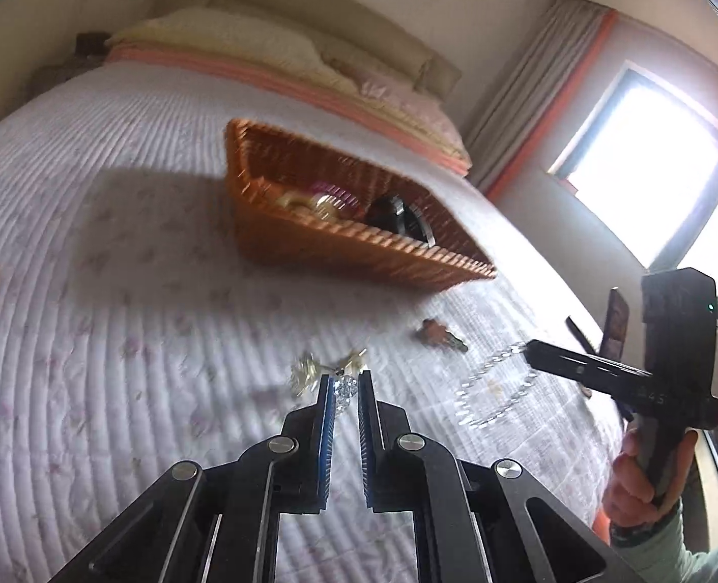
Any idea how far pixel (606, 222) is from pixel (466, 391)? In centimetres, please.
196.9 cm
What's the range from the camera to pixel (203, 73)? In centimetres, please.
75.7 cm
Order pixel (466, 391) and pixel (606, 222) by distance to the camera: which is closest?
Pixel (466, 391)
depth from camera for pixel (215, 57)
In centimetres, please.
75.4 cm
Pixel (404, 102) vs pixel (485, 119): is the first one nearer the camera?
Yes
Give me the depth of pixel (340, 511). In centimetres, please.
12.7 cm
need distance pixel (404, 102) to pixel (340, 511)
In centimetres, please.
145.9 cm
